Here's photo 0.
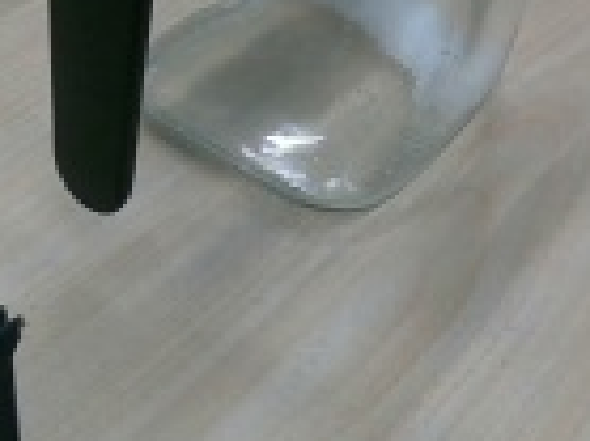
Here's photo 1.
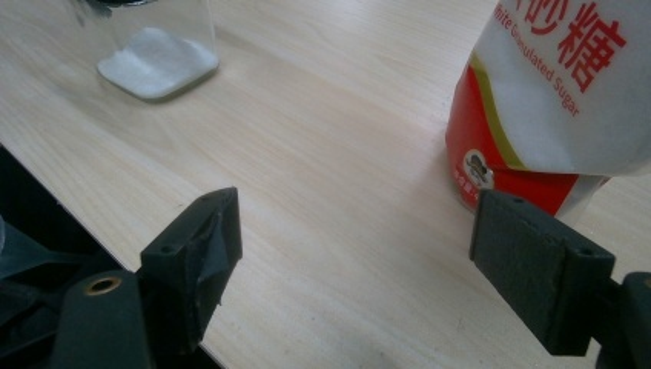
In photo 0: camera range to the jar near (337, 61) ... 21.8 centimetres
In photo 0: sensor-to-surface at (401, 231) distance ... 18.7 centimetres
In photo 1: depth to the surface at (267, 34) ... 31.2 centimetres
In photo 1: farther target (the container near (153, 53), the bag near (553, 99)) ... the container
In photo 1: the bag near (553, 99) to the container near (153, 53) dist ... 23.7 centimetres
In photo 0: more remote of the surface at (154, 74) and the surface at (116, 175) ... the surface at (154, 74)
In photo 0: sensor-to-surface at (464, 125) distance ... 19.8 centimetres
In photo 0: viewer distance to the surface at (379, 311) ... 17.3 centimetres
